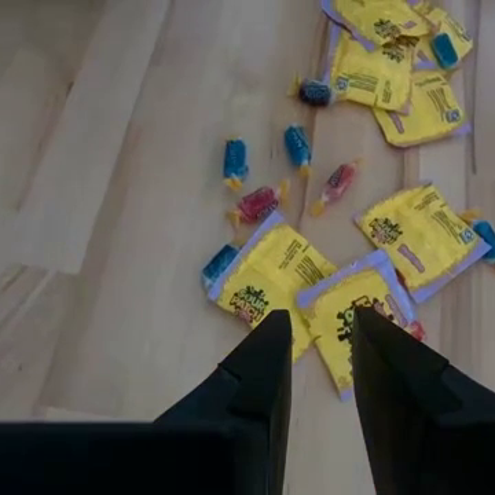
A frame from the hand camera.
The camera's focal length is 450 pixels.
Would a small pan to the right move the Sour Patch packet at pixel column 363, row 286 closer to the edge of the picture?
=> no
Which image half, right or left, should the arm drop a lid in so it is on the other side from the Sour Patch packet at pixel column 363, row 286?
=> left
